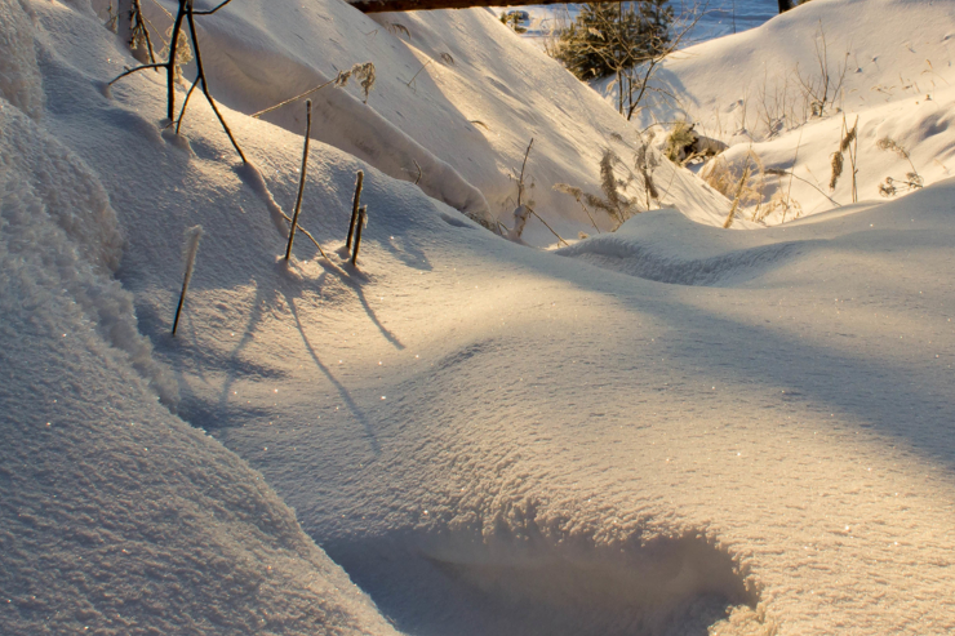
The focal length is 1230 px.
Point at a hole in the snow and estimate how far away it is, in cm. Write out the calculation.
Location: (550, 592)
Edges: (333, 557), (755, 600)
Size in the image = √((755 - 333)² + (600 - 557)²) = 424 px
True size ≈ 51.7 cm
Depth = focal length × true size / size in the image = 1230 × 51.7 / 424 = 150.0 cm
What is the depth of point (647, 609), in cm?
148.4
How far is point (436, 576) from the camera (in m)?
1.547
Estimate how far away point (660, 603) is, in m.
1.480
